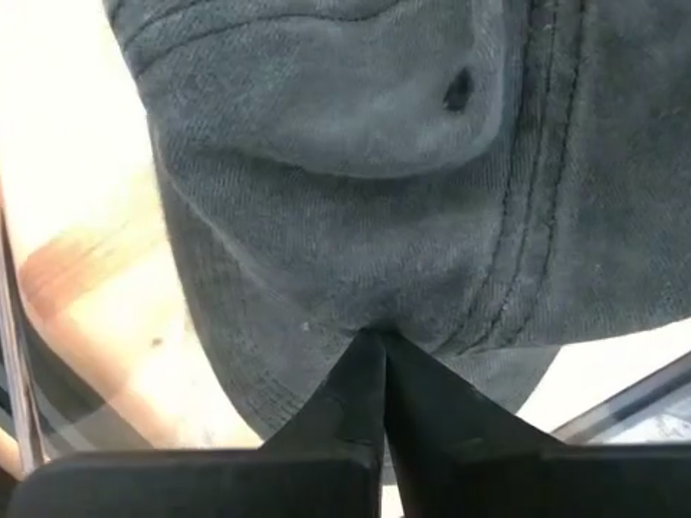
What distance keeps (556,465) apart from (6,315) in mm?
209

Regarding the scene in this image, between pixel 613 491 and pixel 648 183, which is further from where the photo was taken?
pixel 648 183

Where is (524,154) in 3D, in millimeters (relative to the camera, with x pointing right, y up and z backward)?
(44, 26, -117)

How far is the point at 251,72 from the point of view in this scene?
3.77 inches

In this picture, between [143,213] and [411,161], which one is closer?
[411,161]

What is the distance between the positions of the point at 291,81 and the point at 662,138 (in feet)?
0.306

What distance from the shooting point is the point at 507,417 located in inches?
2.57

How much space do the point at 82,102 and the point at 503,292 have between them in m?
0.150

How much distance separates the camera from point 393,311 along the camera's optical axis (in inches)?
4.45

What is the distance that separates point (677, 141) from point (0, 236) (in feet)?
0.722

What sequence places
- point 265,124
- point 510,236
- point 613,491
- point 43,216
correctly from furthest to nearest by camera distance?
point 43,216
point 510,236
point 265,124
point 613,491

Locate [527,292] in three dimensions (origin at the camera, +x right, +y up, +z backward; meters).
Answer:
(0.048, -0.009, -0.123)

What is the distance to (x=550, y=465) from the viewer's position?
0.036 meters

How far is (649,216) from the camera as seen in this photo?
4.83 inches

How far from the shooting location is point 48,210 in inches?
6.65

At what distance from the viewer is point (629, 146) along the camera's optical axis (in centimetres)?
11.9

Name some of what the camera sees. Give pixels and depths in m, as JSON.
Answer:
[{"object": "hat", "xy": [471, 160], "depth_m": 0.115}]

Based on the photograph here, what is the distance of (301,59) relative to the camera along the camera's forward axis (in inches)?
3.85
